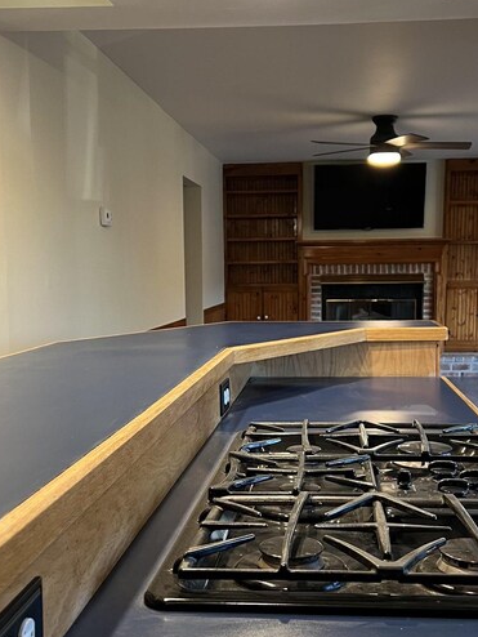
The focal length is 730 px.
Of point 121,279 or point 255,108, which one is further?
point 255,108

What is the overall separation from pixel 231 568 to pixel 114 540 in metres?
0.18

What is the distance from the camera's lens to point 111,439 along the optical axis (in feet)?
3.13

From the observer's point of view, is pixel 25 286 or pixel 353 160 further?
pixel 353 160

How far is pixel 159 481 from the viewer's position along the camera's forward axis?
1257 mm

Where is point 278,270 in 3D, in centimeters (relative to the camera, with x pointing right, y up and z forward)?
(50, 59, 908)

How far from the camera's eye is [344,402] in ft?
7.06

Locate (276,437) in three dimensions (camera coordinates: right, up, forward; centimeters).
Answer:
(8, -27, 162)

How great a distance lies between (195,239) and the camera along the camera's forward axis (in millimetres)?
7329

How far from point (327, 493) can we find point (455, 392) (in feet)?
4.09

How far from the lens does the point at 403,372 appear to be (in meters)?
2.81

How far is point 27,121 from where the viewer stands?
3245 millimetres

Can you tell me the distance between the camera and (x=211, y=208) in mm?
8109

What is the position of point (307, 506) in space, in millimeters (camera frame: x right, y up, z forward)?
(107, -294, 1113)

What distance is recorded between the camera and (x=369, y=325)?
292 cm

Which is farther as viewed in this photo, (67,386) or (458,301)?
(458,301)

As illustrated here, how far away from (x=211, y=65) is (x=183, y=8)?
188 cm

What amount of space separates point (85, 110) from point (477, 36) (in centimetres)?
216

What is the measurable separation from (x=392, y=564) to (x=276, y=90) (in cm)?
488

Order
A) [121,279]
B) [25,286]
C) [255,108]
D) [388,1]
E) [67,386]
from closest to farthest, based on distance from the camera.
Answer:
[67,386] → [388,1] → [25,286] → [121,279] → [255,108]

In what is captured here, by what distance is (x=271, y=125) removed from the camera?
6.59 meters

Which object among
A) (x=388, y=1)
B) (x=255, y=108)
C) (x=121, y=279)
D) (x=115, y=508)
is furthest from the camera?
(x=255, y=108)

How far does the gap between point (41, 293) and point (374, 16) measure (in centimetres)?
182
